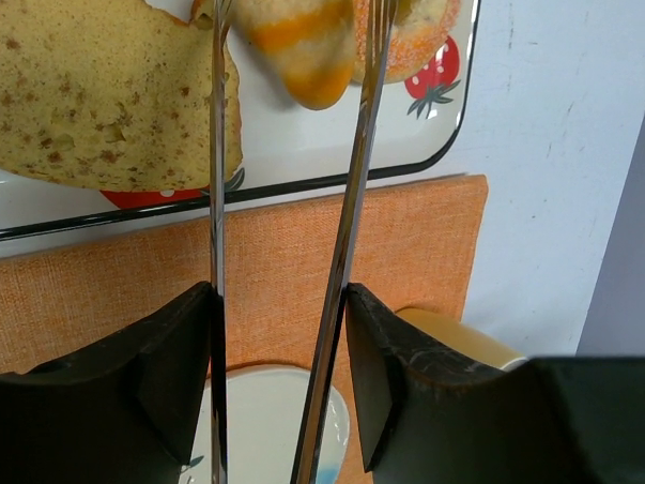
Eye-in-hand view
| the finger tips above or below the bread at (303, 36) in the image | below |
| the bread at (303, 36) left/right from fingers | 0.8 cm to the right |
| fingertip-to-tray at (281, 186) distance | 11.5 cm |
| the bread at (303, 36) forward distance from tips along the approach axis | 11.5 cm |
